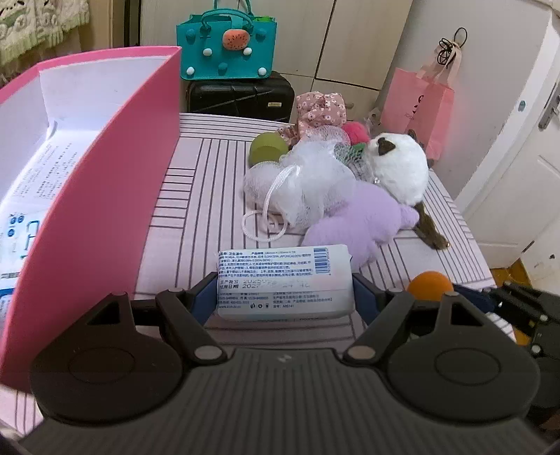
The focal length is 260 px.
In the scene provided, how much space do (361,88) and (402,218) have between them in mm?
1021

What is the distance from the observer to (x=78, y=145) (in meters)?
0.23

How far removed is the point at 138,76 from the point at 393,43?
3.538 feet

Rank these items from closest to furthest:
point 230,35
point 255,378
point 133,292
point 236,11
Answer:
1. point 255,378
2. point 133,292
3. point 236,11
4. point 230,35

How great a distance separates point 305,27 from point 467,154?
708mm

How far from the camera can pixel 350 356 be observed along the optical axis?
0.06 m

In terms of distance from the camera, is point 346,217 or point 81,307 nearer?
point 81,307

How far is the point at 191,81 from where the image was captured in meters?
0.70

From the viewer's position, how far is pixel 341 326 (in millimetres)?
169

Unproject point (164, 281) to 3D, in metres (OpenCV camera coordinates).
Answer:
(-0.082, 0.045, 0.164)

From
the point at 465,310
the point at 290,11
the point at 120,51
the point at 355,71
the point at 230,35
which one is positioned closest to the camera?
the point at 465,310

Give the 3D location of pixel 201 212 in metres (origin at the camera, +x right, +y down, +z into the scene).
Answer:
(-0.068, -0.003, 0.212)

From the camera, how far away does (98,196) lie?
9.8cm

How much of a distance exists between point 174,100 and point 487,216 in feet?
3.40

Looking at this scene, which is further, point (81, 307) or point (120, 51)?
point (120, 51)

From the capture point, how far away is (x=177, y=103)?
0.23 metres

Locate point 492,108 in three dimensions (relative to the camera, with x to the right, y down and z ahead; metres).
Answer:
(0.594, -0.303, 0.512)

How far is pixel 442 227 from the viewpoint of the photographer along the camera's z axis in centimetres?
26.9

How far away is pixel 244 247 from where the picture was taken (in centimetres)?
19.8

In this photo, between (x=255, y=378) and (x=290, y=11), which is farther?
(x=290, y=11)

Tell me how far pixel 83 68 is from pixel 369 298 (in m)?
0.33

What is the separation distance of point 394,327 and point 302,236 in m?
0.15

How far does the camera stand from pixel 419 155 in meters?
0.24
